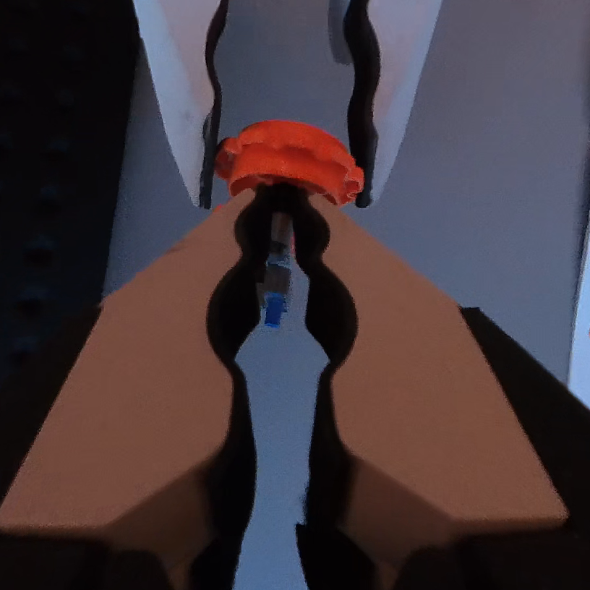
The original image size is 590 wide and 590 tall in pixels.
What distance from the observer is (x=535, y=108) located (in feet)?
1.029

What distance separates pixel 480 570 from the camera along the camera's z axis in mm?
63

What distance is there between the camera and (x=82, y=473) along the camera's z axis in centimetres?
7.2

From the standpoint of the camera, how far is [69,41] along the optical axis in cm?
25.3

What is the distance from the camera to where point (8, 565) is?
0.063 meters

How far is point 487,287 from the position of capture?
0.994 feet

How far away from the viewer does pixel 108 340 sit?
90 mm

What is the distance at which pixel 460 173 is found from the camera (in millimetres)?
304

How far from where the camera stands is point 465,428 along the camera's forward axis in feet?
0.252

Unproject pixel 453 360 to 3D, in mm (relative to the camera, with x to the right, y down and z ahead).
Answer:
(23, 9, 86)

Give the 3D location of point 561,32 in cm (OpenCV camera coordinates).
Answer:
(15.2, -15.0, 31.9)
